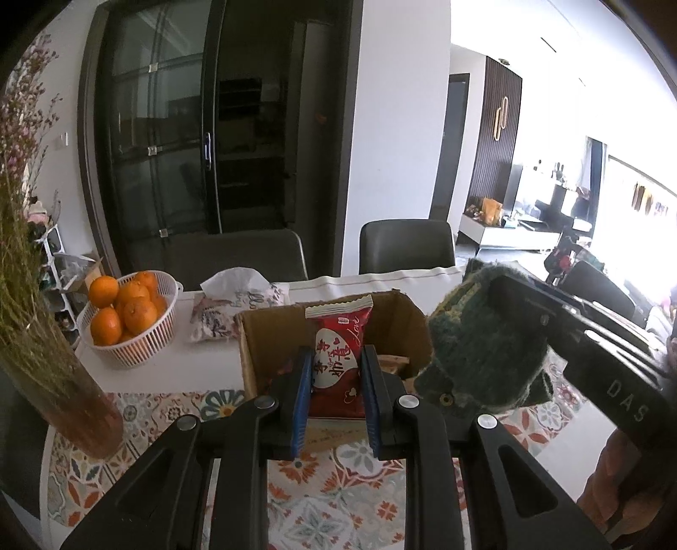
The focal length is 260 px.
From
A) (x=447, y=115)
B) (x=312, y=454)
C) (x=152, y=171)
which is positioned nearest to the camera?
(x=312, y=454)

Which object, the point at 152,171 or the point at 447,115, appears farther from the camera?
the point at 447,115

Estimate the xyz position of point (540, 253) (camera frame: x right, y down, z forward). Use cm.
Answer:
(290.4, -49.2, 282.6)

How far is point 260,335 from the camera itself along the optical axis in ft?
1.11

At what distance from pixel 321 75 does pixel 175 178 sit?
103.0 cm

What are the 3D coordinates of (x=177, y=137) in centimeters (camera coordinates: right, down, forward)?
(-84.6, -80.6, 103.4)

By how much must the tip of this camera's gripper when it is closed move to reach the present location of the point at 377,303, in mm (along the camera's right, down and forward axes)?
(61, -12, 245)

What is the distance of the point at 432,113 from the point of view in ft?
4.01

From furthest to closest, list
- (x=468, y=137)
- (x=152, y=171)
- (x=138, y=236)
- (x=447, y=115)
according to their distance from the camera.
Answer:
1. (x=447, y=115)
2. (x=468, y=137)
3. (x=138, y=236)
4. (x=152, y=171)

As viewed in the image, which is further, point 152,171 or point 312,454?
point 152,171

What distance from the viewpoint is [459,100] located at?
2.21m

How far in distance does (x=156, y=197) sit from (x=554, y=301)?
1658 millimetres

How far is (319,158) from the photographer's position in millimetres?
1452

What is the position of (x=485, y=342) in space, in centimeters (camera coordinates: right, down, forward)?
(7.4, 2.7, 11.2)

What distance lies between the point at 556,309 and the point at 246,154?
290.6 cm

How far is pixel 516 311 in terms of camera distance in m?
0.11

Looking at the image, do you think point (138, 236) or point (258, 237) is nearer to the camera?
point (258, 237)

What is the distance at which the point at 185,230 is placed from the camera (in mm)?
1351

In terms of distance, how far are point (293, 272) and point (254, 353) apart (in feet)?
1.06

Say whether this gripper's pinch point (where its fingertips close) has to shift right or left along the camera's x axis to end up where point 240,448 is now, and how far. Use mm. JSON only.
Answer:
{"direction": "left", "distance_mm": 26}

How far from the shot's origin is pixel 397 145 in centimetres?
130.8

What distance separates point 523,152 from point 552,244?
1.43 m

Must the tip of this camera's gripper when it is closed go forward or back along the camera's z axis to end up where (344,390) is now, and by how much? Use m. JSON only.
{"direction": "back", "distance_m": 0.023}

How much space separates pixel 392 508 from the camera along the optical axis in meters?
0.24

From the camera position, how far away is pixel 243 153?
7.797 ft

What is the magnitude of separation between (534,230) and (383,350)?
11.059ft

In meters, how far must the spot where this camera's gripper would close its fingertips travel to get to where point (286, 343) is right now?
0.25
